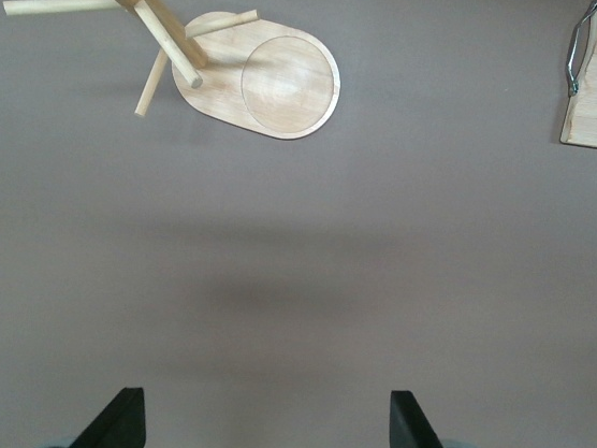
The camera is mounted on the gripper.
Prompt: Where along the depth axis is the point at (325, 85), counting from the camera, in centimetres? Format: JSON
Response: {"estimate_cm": 54.8}

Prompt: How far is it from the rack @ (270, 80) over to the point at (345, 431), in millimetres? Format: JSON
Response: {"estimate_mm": 541}

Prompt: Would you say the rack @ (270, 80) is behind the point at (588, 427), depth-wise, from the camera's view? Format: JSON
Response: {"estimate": false}

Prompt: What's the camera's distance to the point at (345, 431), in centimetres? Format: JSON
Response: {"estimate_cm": 65.2}

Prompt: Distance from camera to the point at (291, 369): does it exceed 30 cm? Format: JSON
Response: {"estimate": true}

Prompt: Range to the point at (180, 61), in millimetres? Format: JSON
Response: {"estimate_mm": 289}

